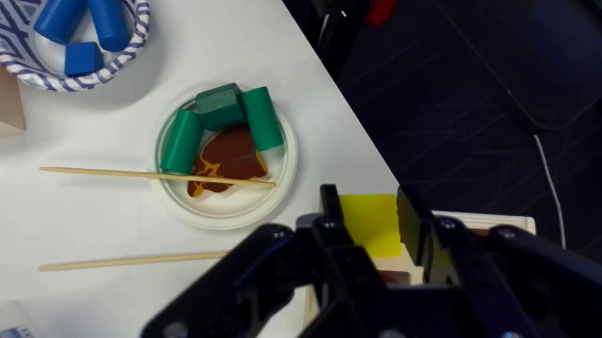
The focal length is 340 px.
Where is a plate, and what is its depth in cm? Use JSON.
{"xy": [221, 220], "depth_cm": 34.2}
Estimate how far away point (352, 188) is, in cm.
37.4
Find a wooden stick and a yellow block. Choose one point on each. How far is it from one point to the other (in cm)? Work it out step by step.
Wooden stick: pixel (155, 175), depth ≈ 33.7 cm
Yellow block: pixel (372, 225), depth ≈ 17.2 cm
Difference across the image ≈ 18.0 cm
Depth difference = 33.7 − 17.2 = 16.5 cm
Distance = √(difference across the image² + depth difference²) = √(18.0² + 16.5²) = 24.4 cm
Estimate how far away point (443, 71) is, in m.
1.299
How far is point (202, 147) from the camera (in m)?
0.359
